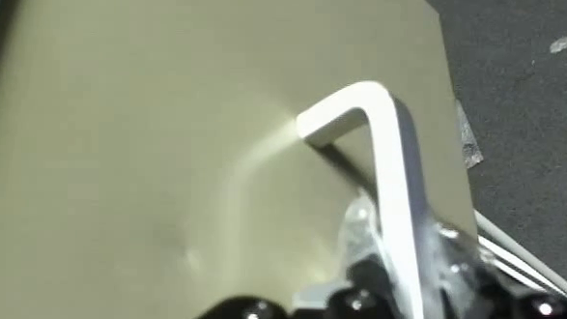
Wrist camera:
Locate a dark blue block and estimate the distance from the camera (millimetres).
I don't see a dark blue block.
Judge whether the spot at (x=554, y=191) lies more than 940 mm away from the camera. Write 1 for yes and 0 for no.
1
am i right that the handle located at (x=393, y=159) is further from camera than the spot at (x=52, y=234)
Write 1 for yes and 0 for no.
1
